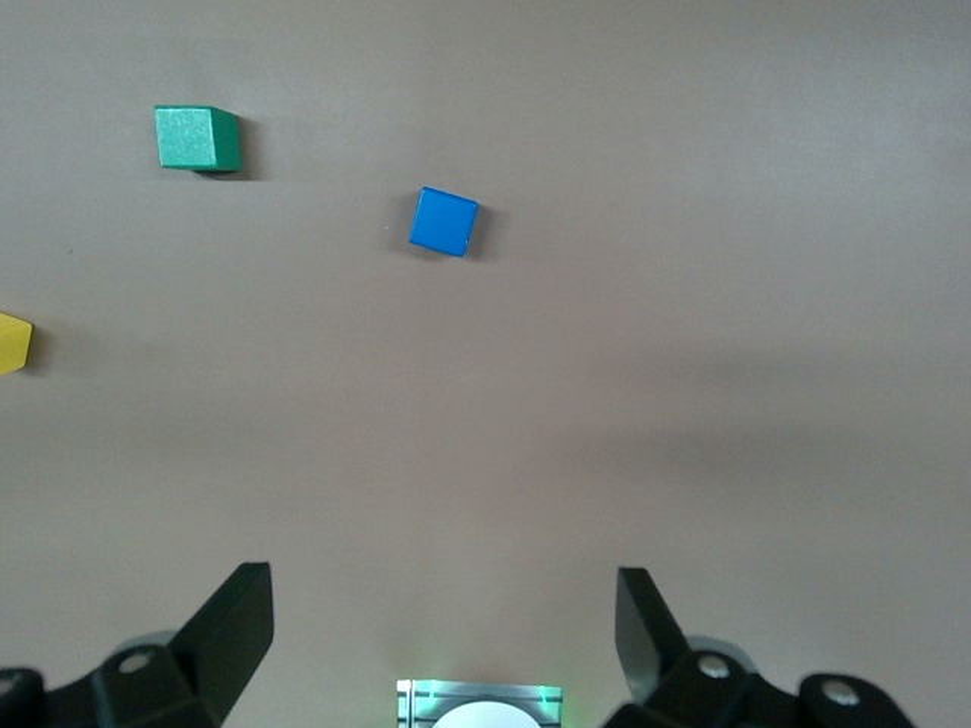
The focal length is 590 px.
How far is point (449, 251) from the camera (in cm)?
51.3
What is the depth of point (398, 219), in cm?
55.0
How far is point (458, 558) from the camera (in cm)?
64.2
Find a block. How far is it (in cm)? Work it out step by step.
Location: (197, 135)
Edge pixels: (197, 106), (197, 170)
Size in pixels = 170 - 106 = 64 px
Actual size ~ 5.1 cm
Depth = focal length * actual size / size in pixels = 590 * 5.1 / 64 = 47.0 cm
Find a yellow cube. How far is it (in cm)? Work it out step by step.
Location: (15, 332)
Edge pixels: (16, 319), (16, 369)
Size in pixels = 369 - 319 = 50 px
Actual size ~ 5.0 cm
Depth = focal length * actual size / size in pixels = 590 * 5.0 / 50 = 59.0 cm
